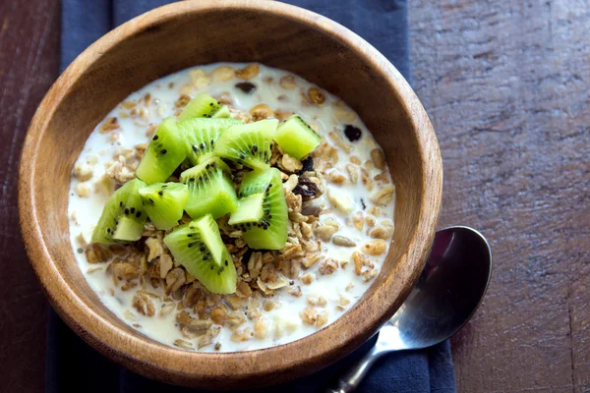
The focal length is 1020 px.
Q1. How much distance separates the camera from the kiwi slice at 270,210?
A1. 365 mm

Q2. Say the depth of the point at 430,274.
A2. 417 mm

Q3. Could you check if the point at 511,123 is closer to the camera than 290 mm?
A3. no

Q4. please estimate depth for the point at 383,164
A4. 401 mm

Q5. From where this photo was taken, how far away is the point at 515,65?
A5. 448 mm

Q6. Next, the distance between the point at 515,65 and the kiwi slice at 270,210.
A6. 149 mm

